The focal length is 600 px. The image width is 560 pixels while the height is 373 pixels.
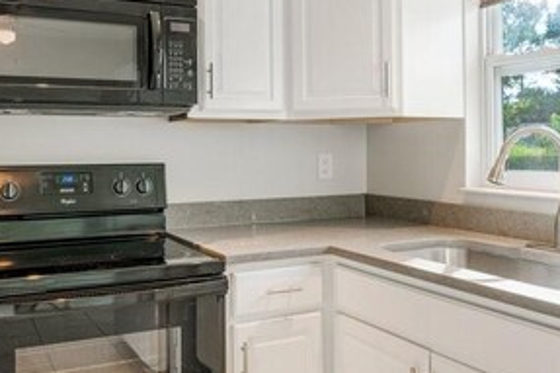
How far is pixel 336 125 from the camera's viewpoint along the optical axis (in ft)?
9.06

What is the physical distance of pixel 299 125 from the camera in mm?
2648

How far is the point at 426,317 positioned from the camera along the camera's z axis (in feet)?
5.45

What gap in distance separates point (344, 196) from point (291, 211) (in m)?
0.30

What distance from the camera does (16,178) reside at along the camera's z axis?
200 cm

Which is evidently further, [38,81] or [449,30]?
[449,30]

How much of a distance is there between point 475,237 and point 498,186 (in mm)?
235

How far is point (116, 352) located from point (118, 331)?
61mm

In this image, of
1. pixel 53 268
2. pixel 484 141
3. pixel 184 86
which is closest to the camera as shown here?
pixel 53 268

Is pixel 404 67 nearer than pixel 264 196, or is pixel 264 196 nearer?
pixel 404 67

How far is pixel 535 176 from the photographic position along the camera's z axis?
7.25ft

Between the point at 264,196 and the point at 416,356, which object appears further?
the point at 264,196

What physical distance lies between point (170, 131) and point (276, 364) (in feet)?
3.22

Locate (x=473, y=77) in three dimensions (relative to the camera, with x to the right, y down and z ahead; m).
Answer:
(0.74, -0.43, 2.35)

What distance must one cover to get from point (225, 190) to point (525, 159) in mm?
1155

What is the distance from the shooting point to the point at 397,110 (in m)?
2.16

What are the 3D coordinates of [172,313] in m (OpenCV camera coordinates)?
(-0.32, 0.37, 1.77)

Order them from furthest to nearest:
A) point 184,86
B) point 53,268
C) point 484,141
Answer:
point 484,141 → point 184,86 → point 53,268

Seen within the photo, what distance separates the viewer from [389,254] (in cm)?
186

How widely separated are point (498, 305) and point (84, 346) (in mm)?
1074

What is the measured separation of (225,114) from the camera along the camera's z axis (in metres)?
2.18

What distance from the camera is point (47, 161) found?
2134 mm

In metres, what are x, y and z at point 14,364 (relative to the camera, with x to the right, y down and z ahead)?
(-0.70, 0.46, 1.54)
